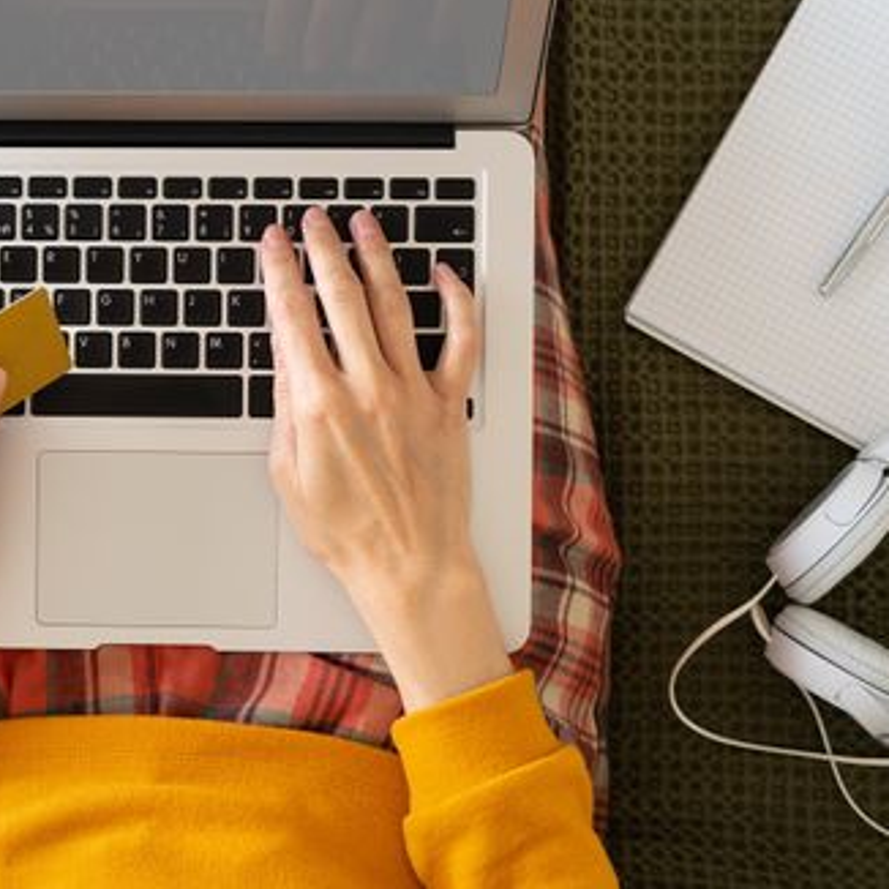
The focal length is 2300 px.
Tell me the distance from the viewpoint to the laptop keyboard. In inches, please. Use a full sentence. From the viewpoint of this photo, the laptop keyboard is 38.9 inches away.
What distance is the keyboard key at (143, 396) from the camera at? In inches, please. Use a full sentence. The estimated depth of the keyboard key at (143, 396) from the camera is 38.7 inches.
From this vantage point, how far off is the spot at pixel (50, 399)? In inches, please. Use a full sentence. The camera is separated from the spot at pixel (50, 399) by 38.8 inches.
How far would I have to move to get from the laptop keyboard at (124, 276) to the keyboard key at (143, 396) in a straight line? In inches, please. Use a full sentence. The distance separating the laptop keyboard at (124, 276) and the keyboard key at (143, 396) is roughly 2.1 inches.
